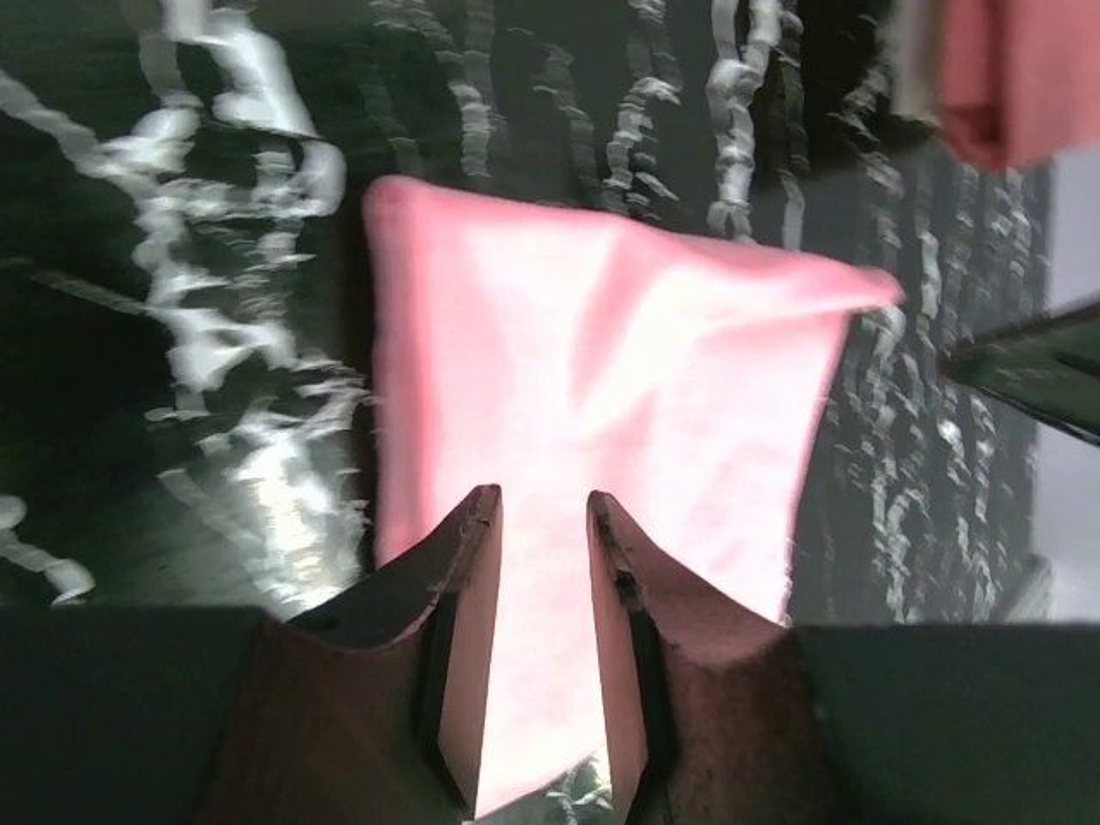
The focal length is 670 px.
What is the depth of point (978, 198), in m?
0.446
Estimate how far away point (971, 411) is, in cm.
50.4
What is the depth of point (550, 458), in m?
0.224
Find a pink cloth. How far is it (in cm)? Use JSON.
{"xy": [568, 353], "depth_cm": 22.3}
